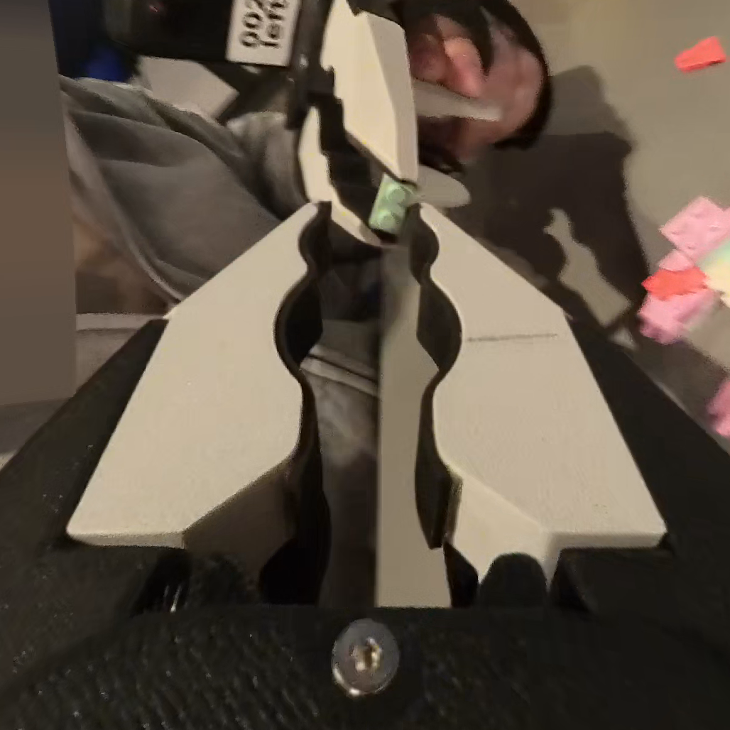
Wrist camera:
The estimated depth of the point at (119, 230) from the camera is 0.268 meters.
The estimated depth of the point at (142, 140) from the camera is 0.316 meters.
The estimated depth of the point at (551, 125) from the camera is 0.275 meters.
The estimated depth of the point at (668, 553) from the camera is 0.067 meters.
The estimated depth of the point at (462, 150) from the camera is 0.237 meters.
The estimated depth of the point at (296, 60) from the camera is 0.244 meters.
